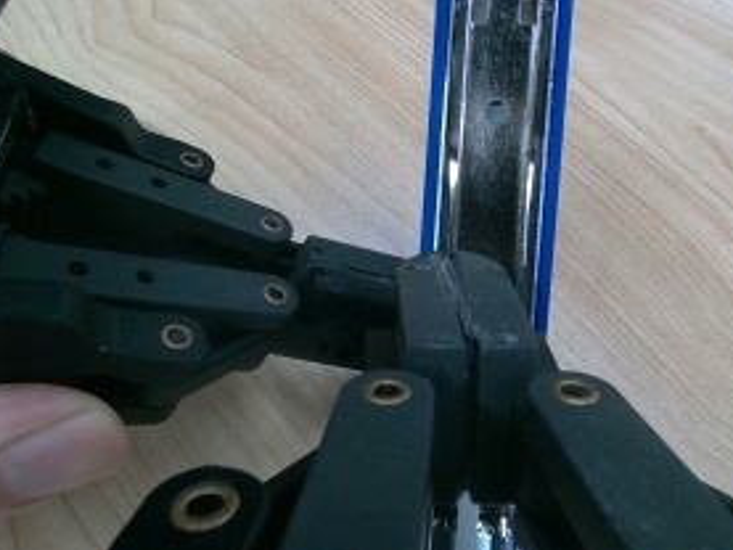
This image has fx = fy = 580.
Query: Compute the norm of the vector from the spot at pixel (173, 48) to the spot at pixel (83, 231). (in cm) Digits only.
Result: 16.4
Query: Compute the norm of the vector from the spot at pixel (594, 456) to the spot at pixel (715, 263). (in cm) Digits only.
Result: 12.2
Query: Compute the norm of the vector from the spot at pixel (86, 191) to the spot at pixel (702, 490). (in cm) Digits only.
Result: 9.4
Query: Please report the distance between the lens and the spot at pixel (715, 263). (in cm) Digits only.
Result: 16.3
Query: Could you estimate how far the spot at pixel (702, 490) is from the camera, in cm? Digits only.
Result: 6.3
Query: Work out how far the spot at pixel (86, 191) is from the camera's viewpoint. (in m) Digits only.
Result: 0.091
